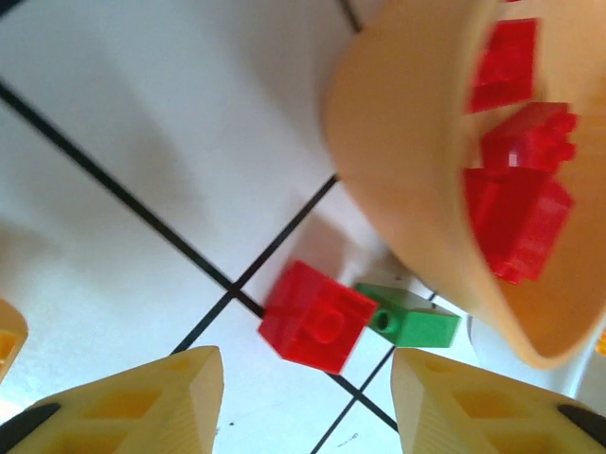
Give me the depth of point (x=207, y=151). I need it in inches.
Around 4.7 in.
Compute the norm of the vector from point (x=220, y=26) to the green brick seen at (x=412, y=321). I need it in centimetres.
Around 12.8 cm.
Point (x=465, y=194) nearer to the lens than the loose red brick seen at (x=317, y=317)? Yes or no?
No.
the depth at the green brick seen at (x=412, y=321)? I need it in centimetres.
Around 15.2 cm.
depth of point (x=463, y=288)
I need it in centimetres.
Around 11.9 cm.
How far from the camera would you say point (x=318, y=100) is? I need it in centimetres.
Around 13.7 cm.
